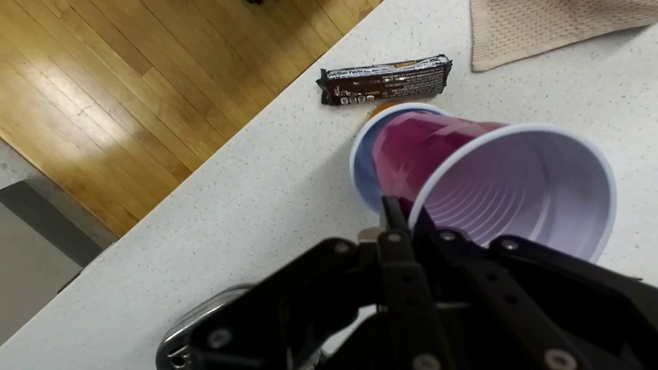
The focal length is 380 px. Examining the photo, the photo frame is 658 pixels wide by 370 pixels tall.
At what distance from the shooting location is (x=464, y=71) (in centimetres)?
37.5

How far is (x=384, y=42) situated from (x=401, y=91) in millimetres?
51

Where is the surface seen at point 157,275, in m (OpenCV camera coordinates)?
(-0.218, 0.113, 0.470)

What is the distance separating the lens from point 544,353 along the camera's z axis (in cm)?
7.1

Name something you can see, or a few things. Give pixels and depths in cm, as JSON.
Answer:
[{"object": "brown foil-wrapped snack bar", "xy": [385, 82], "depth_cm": 35.6}]

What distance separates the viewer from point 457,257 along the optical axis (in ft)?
0.374

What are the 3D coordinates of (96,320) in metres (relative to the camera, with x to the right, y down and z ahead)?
(-0.310, 0.180, 0.498)

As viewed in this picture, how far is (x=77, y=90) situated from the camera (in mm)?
1190

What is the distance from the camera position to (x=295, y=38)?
1.112 metres

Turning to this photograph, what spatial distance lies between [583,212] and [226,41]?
3.700 ft

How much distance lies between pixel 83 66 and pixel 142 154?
12.33 inches

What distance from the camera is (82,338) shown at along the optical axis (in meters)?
0.510

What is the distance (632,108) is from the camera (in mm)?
389

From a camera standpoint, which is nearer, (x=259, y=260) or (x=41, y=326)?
(x=259, y=260)

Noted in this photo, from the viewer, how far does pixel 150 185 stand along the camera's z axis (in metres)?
1.295

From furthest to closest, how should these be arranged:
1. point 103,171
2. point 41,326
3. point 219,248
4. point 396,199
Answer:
point 103,171 → point 41,326 → point 219,248 → point 396,199

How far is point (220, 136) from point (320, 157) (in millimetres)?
896

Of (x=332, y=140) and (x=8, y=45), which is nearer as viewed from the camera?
(x=332, y=140)
